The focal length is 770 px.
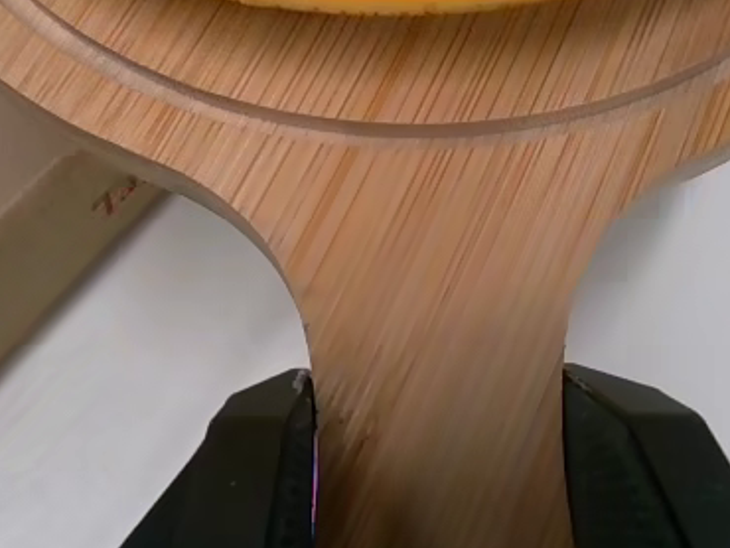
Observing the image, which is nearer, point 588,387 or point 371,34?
point 588,387

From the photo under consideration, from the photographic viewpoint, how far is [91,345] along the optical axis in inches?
7.75

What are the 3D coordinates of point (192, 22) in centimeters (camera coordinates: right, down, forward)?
(-2.4, -3.5, 11.0)

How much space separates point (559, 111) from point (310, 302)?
0.04 metres

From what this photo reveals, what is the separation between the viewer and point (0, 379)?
0.625 feet

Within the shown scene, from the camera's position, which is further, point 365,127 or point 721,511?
point 365,127

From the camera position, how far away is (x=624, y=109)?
0.10 meters

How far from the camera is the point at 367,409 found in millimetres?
93

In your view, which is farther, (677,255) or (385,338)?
(677,255)

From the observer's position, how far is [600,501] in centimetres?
7.7

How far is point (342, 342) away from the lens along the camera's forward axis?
9.7 cm

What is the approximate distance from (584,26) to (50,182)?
118 millimetres

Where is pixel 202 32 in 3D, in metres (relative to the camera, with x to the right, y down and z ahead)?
(-0.023, -0.033, 0.110)

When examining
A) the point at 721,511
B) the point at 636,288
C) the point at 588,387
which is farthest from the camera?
the point at 636,288

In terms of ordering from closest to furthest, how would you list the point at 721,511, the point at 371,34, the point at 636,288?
the point at 721,511 < the point at 371,34 < the point at 636,288

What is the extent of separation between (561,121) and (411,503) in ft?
0.18

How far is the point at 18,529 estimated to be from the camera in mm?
178

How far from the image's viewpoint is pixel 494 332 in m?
0.10

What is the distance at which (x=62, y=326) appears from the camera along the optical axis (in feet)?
0.65

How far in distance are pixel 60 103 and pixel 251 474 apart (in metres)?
0.07

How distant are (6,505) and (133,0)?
0.13 metres

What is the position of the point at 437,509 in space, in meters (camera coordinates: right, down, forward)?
(0.008, 0.027, 0.088)
